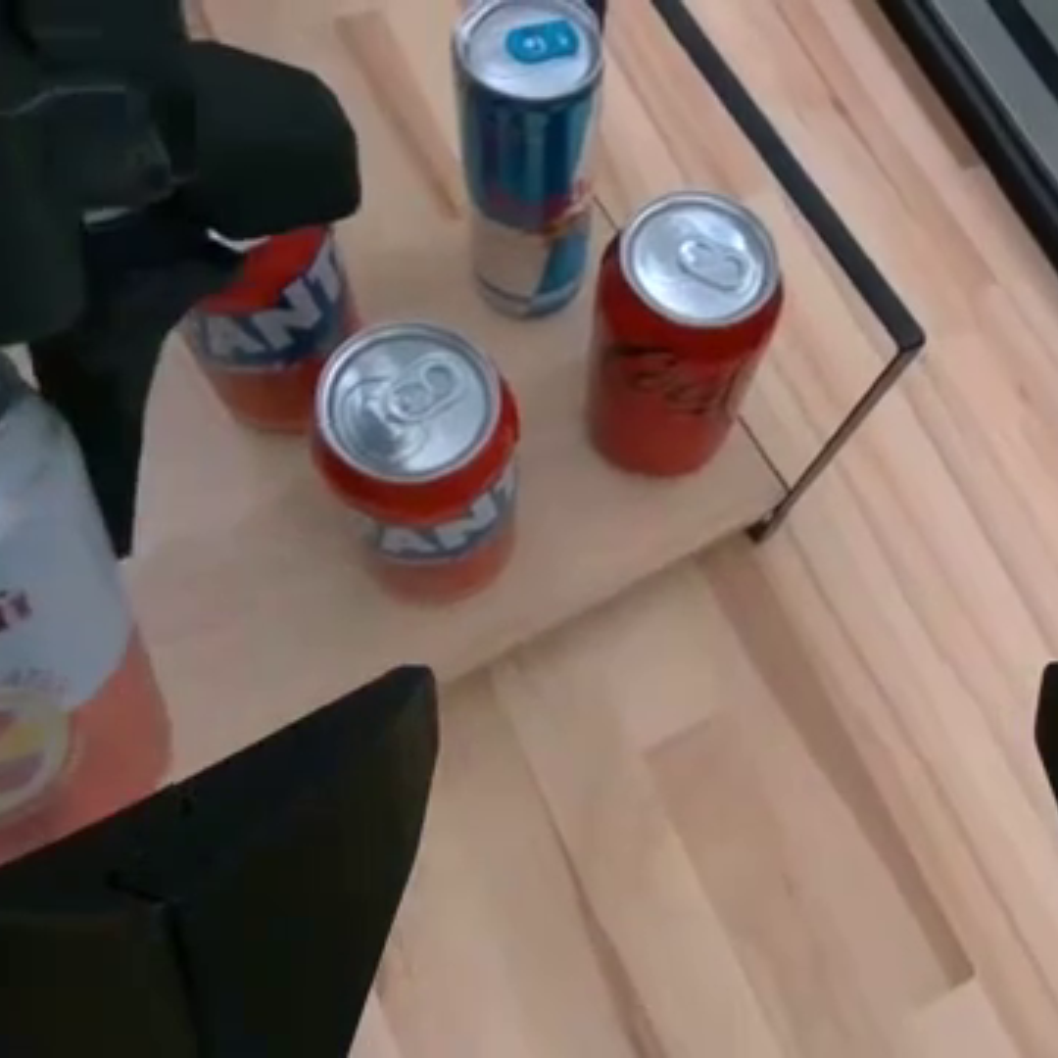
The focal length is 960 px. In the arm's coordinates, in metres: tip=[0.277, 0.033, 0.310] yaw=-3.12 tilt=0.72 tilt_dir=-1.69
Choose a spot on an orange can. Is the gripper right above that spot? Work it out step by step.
Orange can: at (265, 327)
Where the gripper would land: (597, 837)
Gap right in the picture ≈ -0.127 m
Gap up in the picture ≈ 0.162 m
Picture right, in the arm's axes = (cos(yaw), sin(yaw)) = (cos(-3.12), sin(-3.12)) = (-1.000, -0.022)
Picture up, in the arm's axes = (-sin(yaw), cos(yaw)) = (0.022, -1.000)
Move = gap right × picture right + gap up × picture up = -0.127 × (-1.000, -0.022) + 0.162 × (0.022, -1.000) = (0.131, -0.159) m
Target = tip + move = (0.277, 0.033) + (0.131, -0.159) = (0.408, -0.126) m
Length of the move = √(0.131² + (-0.159)²) = 0.206 m
Lined up (within 0.02 m)? 0.206 ≥ 0.02, so no
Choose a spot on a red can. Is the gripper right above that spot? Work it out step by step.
Red can: at (689, 292)
Where the gripper would land: (597, 837)
Gap right in the picture ≈ 0.017 m
Gap up in the picture ≈ 0.165 m
Picture right, in the arm's axes = (cos(yaw), sin(yaw)) = (cos(-3.12), sin(-3.12)) = (-1.000, -0.022)
Picture up, in the arm's axes = (-sin(yaw), cos(yaw)) = (0.022, -1.000)
Move = gap right × picture right + gap up × picture up = 0.017 × (-1.000, -0.022) + 0.165 × (0.022, -1.000) = (-0.013, -0.165) m
Target = tip + move = (0.277, 0.033) + (-0.013, -0.165) = (0.264, -0.132) m
Length of the move = √((-0.013)² + (-0.165)²) = 0.166 m
Lined up (within 0.02 m)? 0.166 ≥ 0.02, so no
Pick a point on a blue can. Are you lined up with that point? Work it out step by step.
Blue can: at (533, 248)
Where the gripper would land: (597, 837)
Gap right in the picture ≈ -0.038 m
Gap up in the picture ≈ 0.227 m
Picture right, in the arm's axes = (cos(yaw), sin(yaw)) = (cos(-3.12), sin(-3.12)) = (-1.000, -0.022)
Picture up, in the arm's axes = (-sin(yaw), cos(yaw)) = (0.022, -1.000)
Move = gap right × picture right + gap up × picture up = -0.038 × (-1.000, -0.022) + 0.227 × (0.022, -1.000) = (0.043, -0.226) m
Target = tip + move = (0.277, 0.033) + (0.043, -0.226) = (0.320, -0.193) m
Length of the move = √(0.043² + (-0.226)²) = 0.230 m
Lined up (within 0.02 m)? 0.230 ≥ 0.02, so no
